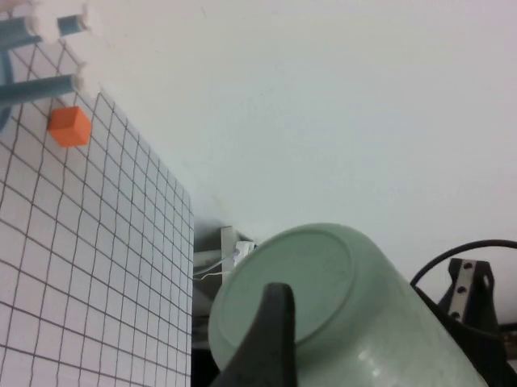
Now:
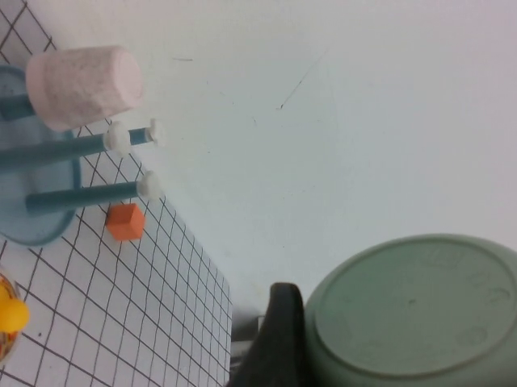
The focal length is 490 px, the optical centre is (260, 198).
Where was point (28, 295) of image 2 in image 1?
out of view
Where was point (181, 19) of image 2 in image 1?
out of view
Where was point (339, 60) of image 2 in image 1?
out of view
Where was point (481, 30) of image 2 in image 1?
out of view
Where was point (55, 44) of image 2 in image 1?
out of view
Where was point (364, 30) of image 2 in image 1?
out of view
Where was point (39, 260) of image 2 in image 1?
out of view
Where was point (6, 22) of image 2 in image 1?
out of view
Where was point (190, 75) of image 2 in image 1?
out of view
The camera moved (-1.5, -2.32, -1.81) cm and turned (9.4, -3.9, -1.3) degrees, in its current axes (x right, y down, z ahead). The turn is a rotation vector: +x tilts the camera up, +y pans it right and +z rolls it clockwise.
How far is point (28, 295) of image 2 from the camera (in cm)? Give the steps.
In image 1: out of view, so can't triangulate
Depth by eye ~ 50.4 cm
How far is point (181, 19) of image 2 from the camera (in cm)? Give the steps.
In image 1: out of view, so can't triangulate
Depth by eye ~ 60.1 cm
